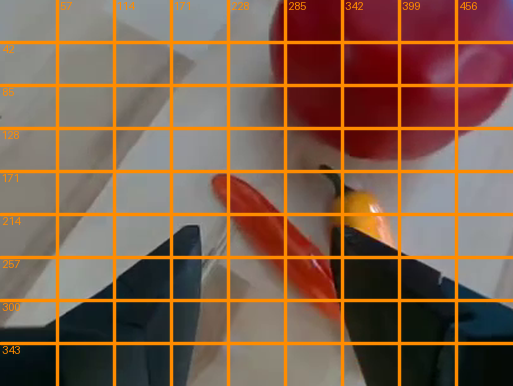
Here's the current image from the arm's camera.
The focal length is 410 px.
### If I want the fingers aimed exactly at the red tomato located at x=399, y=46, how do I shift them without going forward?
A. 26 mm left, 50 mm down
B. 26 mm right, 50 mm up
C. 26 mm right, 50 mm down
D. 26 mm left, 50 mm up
B. 26 mm right, 50 mm up

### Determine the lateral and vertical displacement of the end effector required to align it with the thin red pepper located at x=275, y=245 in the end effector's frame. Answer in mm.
1 mm right, 7 mm down

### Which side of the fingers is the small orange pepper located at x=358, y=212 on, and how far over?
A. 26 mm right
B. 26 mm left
A. 26 mm right

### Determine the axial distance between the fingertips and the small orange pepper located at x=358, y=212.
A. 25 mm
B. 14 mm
B. 14 mm

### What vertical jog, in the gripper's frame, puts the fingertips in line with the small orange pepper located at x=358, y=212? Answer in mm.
2 mm up

